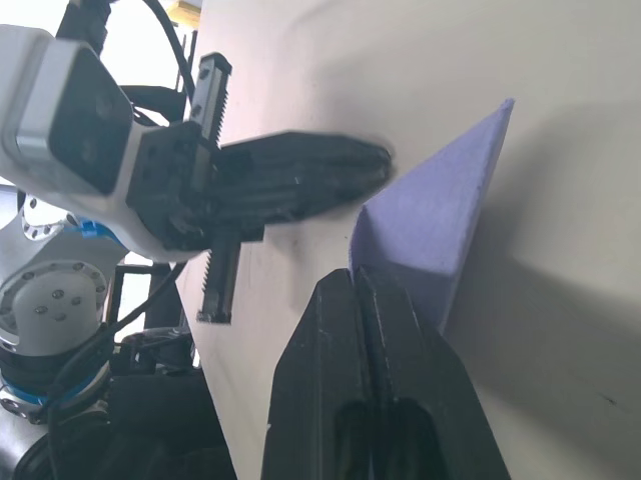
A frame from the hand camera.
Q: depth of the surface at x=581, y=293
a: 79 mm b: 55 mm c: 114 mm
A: a
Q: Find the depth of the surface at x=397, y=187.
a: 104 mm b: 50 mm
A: a
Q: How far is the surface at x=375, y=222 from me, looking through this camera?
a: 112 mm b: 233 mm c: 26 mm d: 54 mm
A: a
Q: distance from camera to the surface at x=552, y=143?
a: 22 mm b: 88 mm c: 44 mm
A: b
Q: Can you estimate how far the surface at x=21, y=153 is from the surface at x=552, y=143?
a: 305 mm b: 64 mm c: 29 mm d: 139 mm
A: d
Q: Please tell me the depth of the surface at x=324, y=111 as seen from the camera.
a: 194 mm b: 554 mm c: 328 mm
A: a
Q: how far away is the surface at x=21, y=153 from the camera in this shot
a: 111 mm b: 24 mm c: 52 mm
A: a
